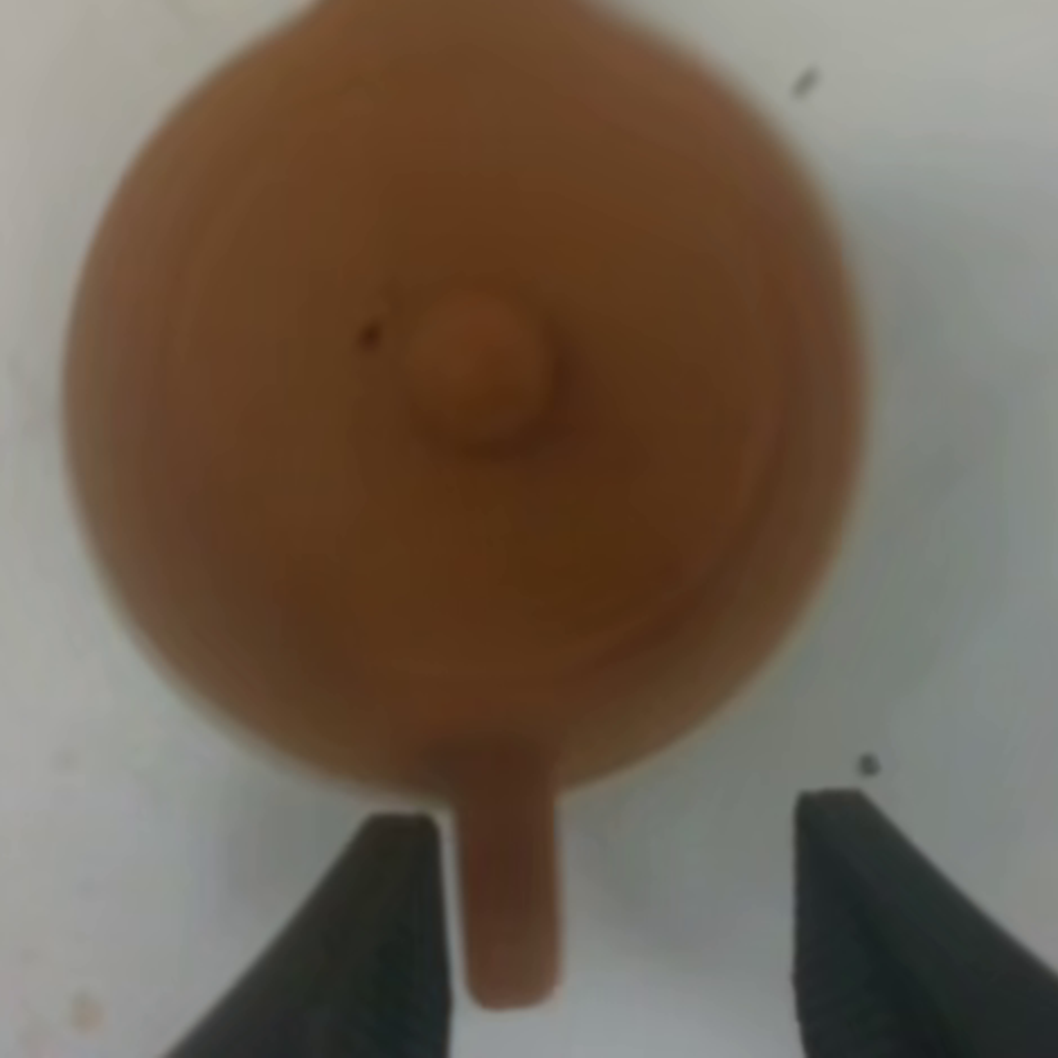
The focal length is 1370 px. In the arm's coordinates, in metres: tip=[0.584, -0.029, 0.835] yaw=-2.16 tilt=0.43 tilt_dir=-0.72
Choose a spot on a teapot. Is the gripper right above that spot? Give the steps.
Teapot: pixel (467, 419)
Spot straight below the gripper: (529, 747)
Offset right in the picture: about -0.008 m
Offset up in the picture: about 0.045 m
Picture right, in the arm's axes = (cos(yaw), sin(yaw)) = (cos(-2.16), sin(-2.16)) = (-0.556, -0.831)
Picture up, in the arm's axes = (-sin(yaw), cos(yaw)) = (0.831, -0.556)
Move = offset right * picture right + offset up * picture up = -0.008 * (-0.556, -0.831) + 0.045 * (0.831, -0.556) = (0.042, -0.018) m
Target = tip + move = (0.584, -0.029) + (0.042, -0.018) = (0.626, -0.047) m
Length of the move = sqrt(0.042^2 + (-0.018)^2) = 0.046 m
Lined up (within 0.02 m)? 0.046 >= 0.02, so no
